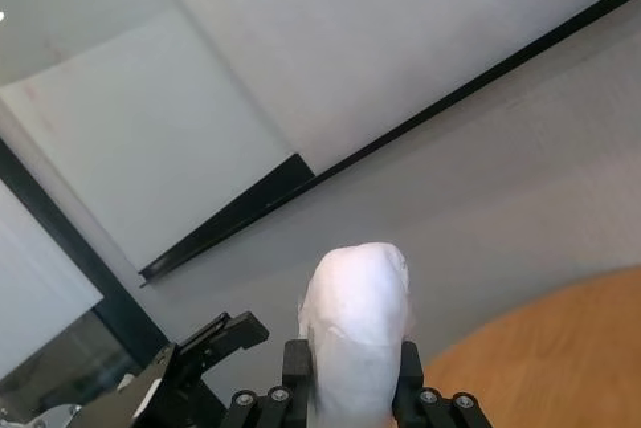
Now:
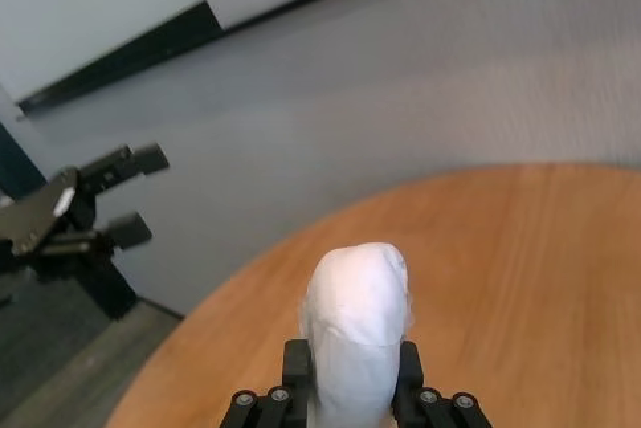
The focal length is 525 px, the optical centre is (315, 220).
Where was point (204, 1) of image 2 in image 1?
[296, 155]
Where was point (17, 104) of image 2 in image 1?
[140, 272]
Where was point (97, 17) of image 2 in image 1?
[203, 186]
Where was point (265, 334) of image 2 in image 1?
out of view
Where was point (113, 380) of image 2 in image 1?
out of view
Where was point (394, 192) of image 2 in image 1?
[520, 313]
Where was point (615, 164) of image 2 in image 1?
out of view
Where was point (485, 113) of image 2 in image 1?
[606, 213]
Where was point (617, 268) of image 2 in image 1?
out of view
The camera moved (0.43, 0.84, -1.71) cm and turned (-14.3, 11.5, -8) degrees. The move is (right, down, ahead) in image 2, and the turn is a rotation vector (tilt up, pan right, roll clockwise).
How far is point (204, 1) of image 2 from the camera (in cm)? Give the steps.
In image 1: (296, 155)
Lens distortion: small
With the camera's turn undone = (296, 155) rotated by (14.3, -11.5, 8) degrees = (203, 1)
Disparity in x = 203 − 204 = -1 px, too small to triangulate
Depth by eye ≈ 73.5 cm
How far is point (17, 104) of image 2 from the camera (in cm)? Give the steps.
In image 1: (140, 272)
Lens distortion: small
With the camera's turn undone = (140, 272) rotated by (14.3, -11.5, 8) degrees = (13, 103)
Disparity in x = 13 − 17 = -4 px, too small to triangulate
Depth by eye ≈ 174.6 cm
